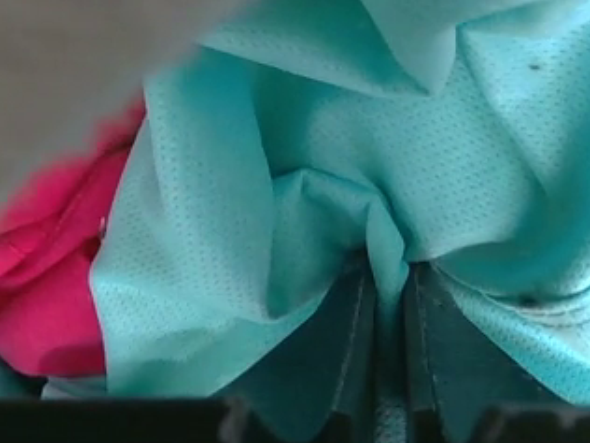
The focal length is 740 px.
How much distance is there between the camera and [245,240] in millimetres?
120

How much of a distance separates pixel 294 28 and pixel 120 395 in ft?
0.273

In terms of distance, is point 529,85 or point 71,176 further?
point 71,176

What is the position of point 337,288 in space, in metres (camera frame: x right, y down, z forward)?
(0.007, 0.011, 0.120)

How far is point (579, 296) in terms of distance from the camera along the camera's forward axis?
0.116m

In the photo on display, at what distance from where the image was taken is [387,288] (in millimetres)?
125

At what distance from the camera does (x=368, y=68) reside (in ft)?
0.345

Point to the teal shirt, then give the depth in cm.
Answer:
(546, 81), 10.3 cm

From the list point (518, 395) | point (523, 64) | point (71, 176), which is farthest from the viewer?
point (71, 176)

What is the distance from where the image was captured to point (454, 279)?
0.411ft

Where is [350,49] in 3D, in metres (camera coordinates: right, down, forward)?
(0.008, -0.025, 0.105)

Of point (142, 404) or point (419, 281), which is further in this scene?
point (419, 281)

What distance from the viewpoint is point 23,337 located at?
173mm

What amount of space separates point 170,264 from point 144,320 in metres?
0.013

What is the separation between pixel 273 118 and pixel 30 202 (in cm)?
5.8

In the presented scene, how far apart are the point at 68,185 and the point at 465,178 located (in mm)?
80

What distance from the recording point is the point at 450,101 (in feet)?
0.373

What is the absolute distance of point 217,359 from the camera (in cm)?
13.2
